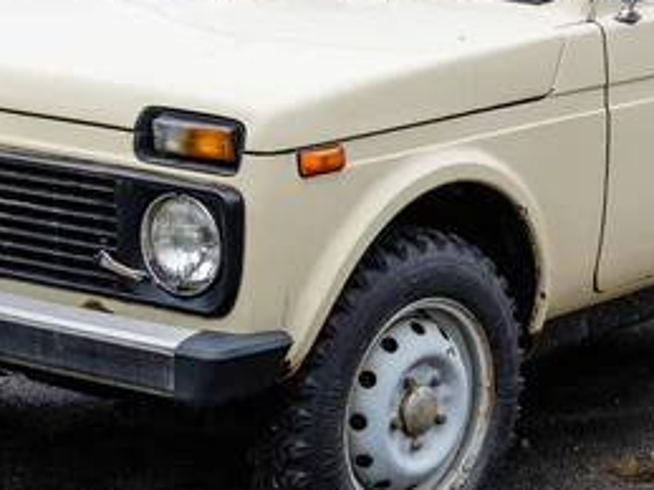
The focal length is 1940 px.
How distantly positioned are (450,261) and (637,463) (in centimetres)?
137

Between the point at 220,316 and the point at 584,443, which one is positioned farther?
the point at 584,443

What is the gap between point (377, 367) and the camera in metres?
4.43

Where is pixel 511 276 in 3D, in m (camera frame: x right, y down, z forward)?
(0.46, 0.08, 4.87)

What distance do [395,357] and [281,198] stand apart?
0.62m

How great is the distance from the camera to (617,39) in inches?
194

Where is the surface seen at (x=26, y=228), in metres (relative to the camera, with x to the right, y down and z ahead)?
(-0.66, -0.04, 4.27)

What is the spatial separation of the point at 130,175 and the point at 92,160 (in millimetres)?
111

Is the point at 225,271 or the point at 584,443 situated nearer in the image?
the point at 225,271

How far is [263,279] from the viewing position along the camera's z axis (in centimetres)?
403

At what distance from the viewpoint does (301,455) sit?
13.9 ft

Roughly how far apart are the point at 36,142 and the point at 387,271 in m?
0.82

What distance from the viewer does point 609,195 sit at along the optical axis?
16.3ft

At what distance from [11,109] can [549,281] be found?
4.74 feet

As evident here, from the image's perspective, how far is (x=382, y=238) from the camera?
4.39 metres

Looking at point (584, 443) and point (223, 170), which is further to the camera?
point (584, 443)

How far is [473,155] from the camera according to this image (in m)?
4.48

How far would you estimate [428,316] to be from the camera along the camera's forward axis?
4.55 m

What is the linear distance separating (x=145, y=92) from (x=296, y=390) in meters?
0.73

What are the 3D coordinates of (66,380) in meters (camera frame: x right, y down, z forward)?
(-0.57, 0.30, 4.29)

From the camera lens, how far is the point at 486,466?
4738mm
